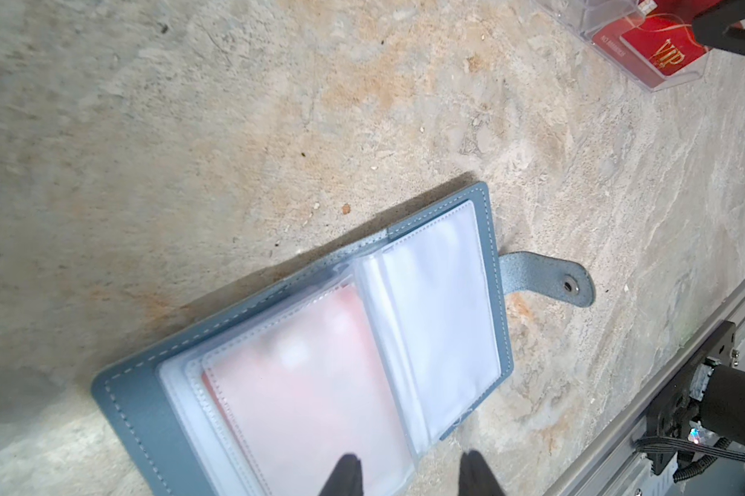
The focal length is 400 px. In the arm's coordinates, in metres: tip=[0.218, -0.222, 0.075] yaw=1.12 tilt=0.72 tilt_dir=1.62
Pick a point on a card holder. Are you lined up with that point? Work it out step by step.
Card holder: at (359, 358)
Going straight down, the gripper lands at: (305, 383)
Error right in the image ≈ 0.020 m
Error up in the image ≈ 0.004 m
Image right, in the arm's axes = (cos(yaw), sin(yaw)) = (cos(1.12), sin(1.12)) = (0.436, 0.900)
Image up, in the arm's axes = (-sin(yaw), cos(yaw)) = (-0.900, 0.436)
Move = error right × image right + error up × image up = 0.020 × (0.436, 0.900) + 0.004 × (-0.900, 0.436) = (0.005, 0.020) m
New position = tip + move = (0.218, -0.222) + (0.005, 0.020) = (0.223, -0.202) m
Length of the move = √(0.005² + 0.020²) = 0.021 m
Lined up (within 0.02 m)? 0.021 ≥ 0.02, so no
